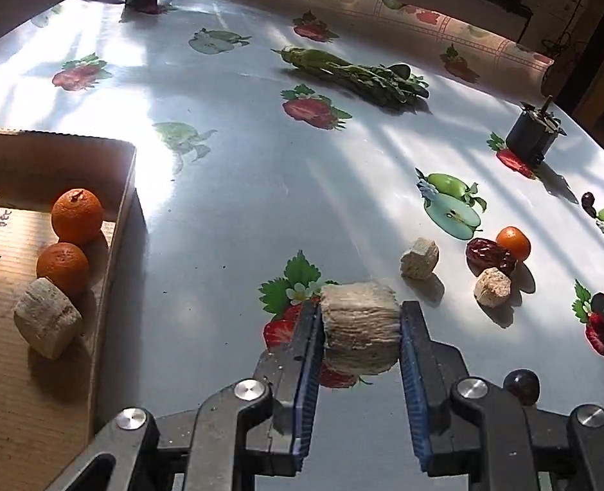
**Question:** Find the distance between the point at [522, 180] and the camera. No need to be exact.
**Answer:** Approximately 41 centimetres.

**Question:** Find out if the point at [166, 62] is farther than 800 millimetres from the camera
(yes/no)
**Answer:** no

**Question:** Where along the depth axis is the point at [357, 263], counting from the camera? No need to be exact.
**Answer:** Maybe 27 centimetres.

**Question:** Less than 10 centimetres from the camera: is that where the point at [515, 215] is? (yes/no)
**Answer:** no

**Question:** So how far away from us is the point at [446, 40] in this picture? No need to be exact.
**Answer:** Around 59 centimetres.

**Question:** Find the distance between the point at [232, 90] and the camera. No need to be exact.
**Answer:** 39 centimetres from the camera.

